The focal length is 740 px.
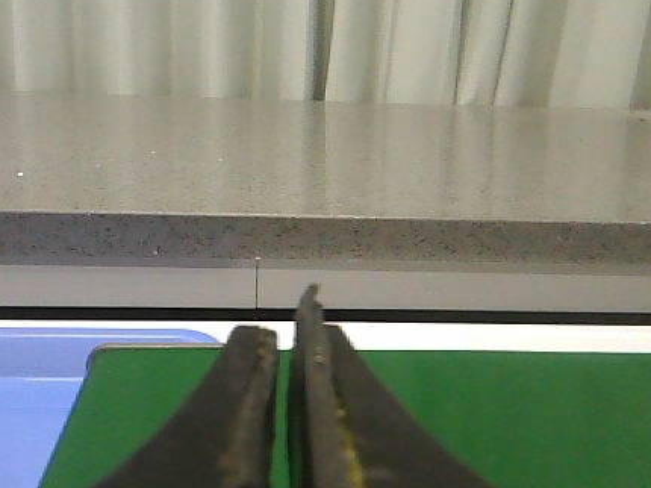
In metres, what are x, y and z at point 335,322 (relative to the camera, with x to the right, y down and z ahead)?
(0.008, 0.066, 0.641)

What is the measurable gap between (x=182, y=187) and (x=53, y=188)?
4.44 inches

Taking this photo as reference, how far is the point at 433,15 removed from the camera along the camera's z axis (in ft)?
3.705

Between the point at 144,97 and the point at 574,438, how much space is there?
91.7 cm

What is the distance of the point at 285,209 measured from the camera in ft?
2.047

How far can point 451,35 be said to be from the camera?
1144 millimetres

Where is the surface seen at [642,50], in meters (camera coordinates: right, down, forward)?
(0.503, -0.308, 1.197)

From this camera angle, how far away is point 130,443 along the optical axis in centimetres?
35.5

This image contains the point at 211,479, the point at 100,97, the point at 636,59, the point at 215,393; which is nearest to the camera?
the point at 211,479

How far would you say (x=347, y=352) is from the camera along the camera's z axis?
10.8 cm

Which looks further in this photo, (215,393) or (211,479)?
(215,393)

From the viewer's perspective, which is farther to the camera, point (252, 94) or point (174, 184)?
point (252, 94)

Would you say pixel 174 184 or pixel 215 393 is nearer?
pixel 215 393

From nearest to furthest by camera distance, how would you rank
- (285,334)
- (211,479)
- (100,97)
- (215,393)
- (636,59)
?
(211,479) → (215,393) → (285,334) → (100,97) → (636,59)

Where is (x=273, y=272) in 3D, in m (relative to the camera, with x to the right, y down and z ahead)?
(-0.044, 0.023, 0.624)

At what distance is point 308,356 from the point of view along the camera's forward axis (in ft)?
0.344

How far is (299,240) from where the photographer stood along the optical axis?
614 mm

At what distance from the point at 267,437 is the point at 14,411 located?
443 millimetres

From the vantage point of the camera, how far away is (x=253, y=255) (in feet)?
2.025

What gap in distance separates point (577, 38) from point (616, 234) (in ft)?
2.151

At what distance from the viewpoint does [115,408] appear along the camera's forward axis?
1.252 ft

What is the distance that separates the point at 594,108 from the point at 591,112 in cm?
3.8

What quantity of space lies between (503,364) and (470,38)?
83.1 cm
